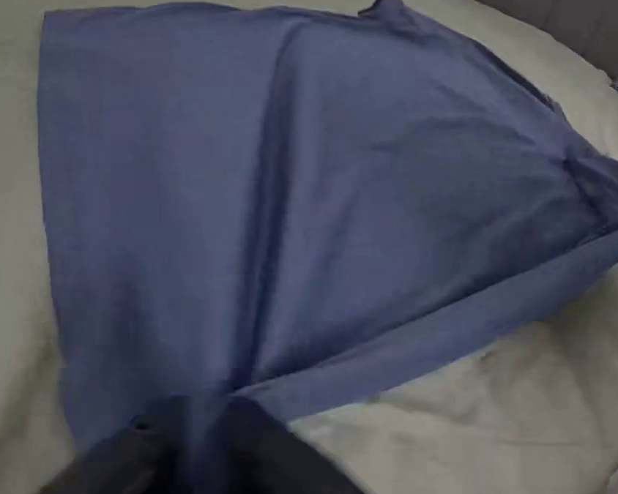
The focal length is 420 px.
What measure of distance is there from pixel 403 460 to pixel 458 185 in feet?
0.67

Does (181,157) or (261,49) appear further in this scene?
(261,49)

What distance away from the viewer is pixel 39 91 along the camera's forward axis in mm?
243

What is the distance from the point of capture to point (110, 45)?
0.30 meters

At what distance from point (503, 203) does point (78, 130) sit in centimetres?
31.1

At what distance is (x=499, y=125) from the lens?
41.2 cm

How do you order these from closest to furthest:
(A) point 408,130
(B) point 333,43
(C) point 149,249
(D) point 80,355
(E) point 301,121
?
1. (D) point 80,355
2. (C) point 149,249
3. (E) point 301,121
4. (A) point 408,130
5. (B) point 333,43

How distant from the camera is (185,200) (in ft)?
0.71

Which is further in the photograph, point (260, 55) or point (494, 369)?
point (260, 55)

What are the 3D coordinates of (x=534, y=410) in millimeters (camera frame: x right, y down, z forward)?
(133, 91, 210)

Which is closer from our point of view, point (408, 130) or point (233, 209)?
point (233, 209)

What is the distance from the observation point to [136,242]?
193 millimetres

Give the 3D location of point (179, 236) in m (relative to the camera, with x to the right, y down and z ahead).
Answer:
(-0.065, -0.005, 0.202)

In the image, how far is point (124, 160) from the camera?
224mm

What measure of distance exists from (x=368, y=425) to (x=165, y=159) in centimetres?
18.3

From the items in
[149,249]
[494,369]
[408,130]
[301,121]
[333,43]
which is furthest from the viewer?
[333,43]

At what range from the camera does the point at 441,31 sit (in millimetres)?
559

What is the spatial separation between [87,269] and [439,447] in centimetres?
18.9

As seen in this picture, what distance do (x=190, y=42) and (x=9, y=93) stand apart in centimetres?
16.6

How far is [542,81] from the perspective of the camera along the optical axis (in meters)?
0.66

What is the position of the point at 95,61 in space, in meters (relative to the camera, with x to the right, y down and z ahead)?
(-0.167, -0.154, 0.283)

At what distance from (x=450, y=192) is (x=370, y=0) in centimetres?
58.6

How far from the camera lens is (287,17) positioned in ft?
1.39
